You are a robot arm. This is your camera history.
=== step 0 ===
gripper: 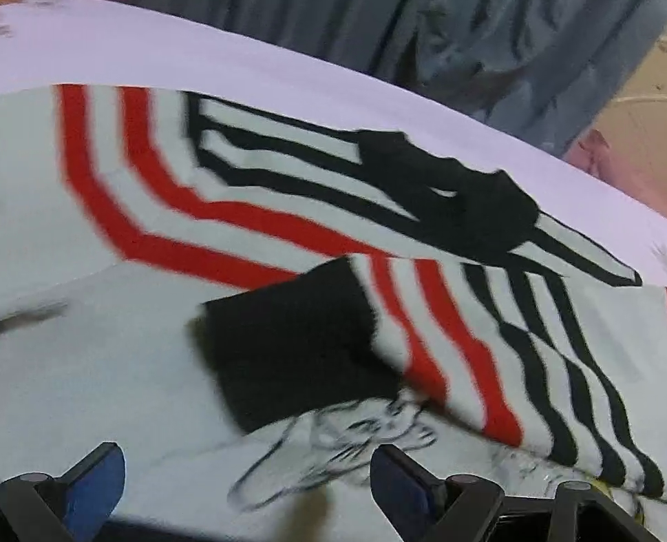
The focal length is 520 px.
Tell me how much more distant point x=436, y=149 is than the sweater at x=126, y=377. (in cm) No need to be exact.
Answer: 23 cm.
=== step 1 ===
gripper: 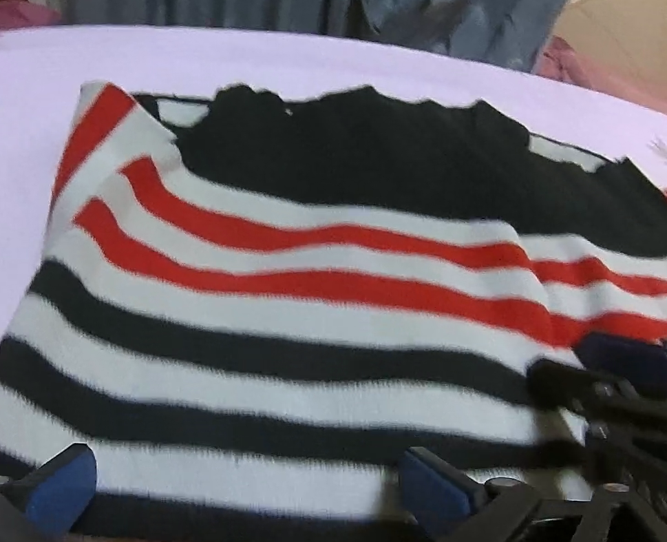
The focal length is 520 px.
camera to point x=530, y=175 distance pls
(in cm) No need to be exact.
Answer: 35 cm.
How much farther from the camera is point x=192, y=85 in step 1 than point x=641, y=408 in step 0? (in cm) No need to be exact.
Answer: 7 cm.
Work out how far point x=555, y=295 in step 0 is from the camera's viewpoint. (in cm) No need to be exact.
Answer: 32 cm.
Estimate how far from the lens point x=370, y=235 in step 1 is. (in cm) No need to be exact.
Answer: 26 cm.
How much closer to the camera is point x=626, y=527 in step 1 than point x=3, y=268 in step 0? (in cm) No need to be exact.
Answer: 10 cm.
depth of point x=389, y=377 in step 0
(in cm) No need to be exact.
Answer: 22 cm.
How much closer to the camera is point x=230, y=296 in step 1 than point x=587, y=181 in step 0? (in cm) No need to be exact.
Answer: 31 cm.
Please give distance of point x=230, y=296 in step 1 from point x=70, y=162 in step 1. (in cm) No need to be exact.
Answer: 12 cm.
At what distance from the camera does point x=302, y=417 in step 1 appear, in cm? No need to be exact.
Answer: 17 cm.
